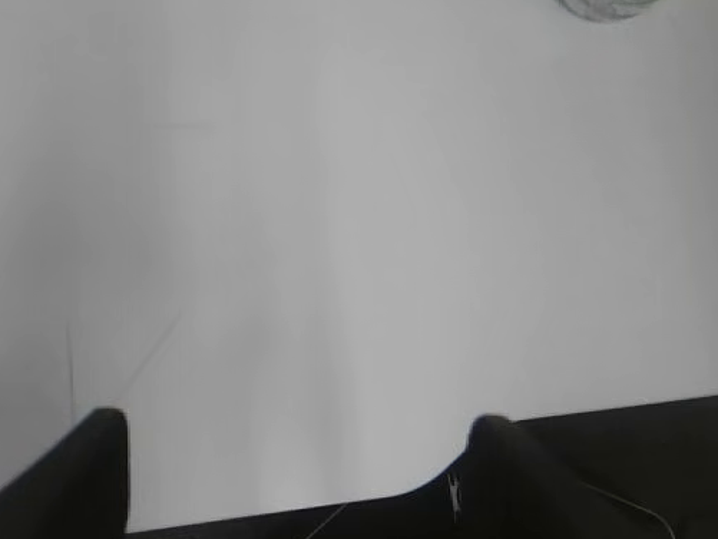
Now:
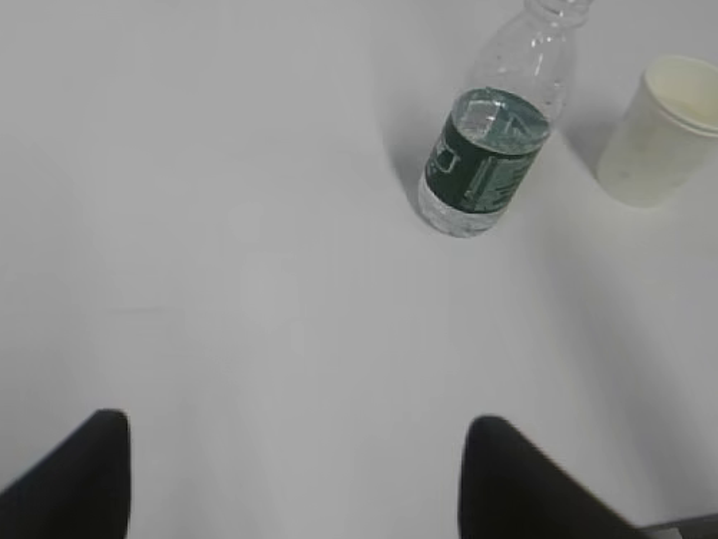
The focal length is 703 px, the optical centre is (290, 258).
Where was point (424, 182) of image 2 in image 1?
out of view
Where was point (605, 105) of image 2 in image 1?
out of view
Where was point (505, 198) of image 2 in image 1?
out of view
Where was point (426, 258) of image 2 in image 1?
[552, 54]
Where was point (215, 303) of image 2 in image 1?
[290, 114]
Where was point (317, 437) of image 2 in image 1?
[401, 282]
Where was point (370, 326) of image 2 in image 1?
[473, 146]
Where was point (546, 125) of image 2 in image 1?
out of view
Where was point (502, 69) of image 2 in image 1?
out of view
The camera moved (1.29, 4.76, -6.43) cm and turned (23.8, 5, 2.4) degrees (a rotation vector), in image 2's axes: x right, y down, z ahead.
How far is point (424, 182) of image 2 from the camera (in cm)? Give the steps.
Match in image 1: out of view, so can't triangulate
Depth ≈ 45.6 cm
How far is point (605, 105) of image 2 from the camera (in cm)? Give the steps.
Match in image 1: out of view, so can't triangulate
Depth ≈ 57.7 cm
